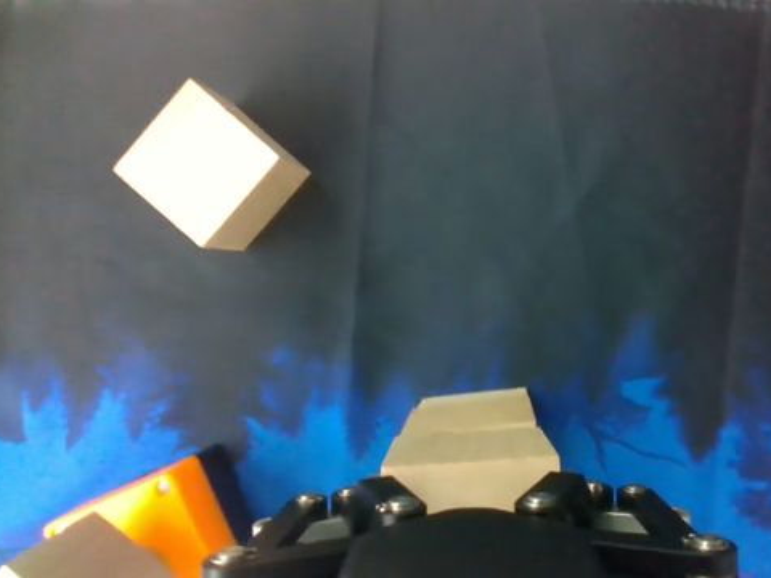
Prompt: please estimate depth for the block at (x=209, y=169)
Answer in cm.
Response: The block at (x=209, y=169) sits about 36.4 cm away.

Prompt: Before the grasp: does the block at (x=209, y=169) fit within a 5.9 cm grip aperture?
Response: no

